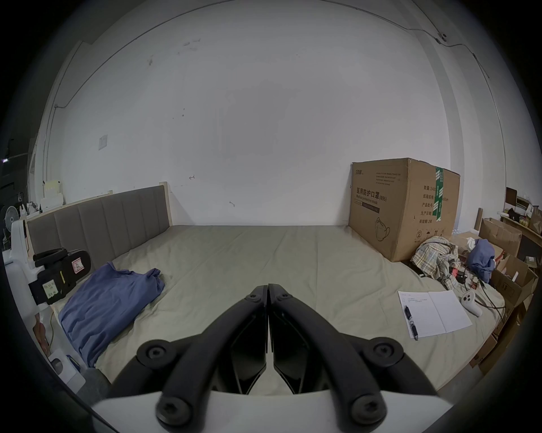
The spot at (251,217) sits 1239mm from the camera.
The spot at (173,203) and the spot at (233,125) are 837mm apart.
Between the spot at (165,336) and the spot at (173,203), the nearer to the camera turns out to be the spot at (165,336).
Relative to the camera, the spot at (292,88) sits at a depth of 958mm.
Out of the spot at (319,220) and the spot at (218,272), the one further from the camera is the spot at (319,220).
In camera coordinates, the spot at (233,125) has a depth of 1062mm.
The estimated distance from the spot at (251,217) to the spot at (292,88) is 1066mm.
